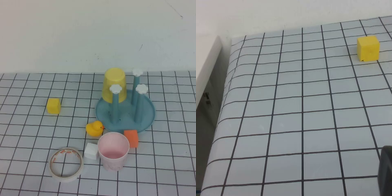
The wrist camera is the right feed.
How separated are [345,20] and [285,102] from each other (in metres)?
0.342

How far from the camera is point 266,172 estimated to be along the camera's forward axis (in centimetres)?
31.7

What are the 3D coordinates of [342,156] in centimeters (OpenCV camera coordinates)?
(6.3, 7.6, 31.9)

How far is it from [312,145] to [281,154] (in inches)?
1.78

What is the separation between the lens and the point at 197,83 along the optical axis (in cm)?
49.4

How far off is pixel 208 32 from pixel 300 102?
0.380 m

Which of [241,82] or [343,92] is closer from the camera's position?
[343,92]

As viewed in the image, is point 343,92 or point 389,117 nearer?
point 389,117

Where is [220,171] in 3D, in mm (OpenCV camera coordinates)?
(-95, 96, 328)

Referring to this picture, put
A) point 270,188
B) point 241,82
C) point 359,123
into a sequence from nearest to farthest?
point 270,188 < point 359,123 < point 241,82

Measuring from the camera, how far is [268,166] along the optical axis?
1.060 feet

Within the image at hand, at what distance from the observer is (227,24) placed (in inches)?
25.54

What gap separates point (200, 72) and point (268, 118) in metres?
0.212

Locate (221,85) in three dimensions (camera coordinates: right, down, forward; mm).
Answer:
(-210, -37, 729)

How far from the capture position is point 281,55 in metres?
0.550

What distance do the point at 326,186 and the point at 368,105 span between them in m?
0.154

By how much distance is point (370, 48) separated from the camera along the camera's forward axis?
46.5 cm

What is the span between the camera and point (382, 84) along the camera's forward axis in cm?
42.2

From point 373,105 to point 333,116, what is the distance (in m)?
0.066

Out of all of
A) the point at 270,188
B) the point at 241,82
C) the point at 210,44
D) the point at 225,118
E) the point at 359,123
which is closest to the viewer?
the point at 270,188

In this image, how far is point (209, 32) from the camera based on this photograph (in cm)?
66.0

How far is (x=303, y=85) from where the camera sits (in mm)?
450

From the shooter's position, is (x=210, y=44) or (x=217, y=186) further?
(x=210, y=44)
